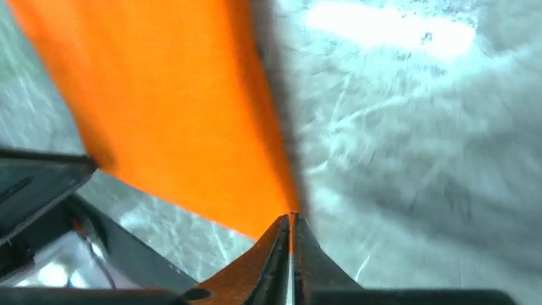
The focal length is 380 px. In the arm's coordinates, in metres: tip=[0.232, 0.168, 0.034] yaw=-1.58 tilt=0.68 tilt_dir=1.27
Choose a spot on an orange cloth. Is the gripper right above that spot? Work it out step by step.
Orange cloth: pixel (141, 35)
Going straight down, the gripper lands at: (329, 190)
Error right in the picture ~ -0.100 m
Error up in the picture ~ 0.050 m
Picture right, in the arm's axes = (cos(yaw), sin(yaw)) = (cos(-1.58), sin(-1.58)) = (-0.009, -1.000)
Picture up, in the arm's axes = (-sin(yaw), cos(yaw)) = (1.000, -0.009)
Move = error right * picture right + error up * picture up = -0.100 * (-0.009, -1.000) + 0.050 * (1.000, -0.009) = (0.051, 0.100) m
Goal = tip + move = (0.232, 0.168) + (0.051, 0.100) = (0.283, 0.268) m
Distance to move = sqrt(0.051**2 + 0.100**2) = 0.112 m
Lined up (within 0.02 m)? 0.112 >= 0.02, so no
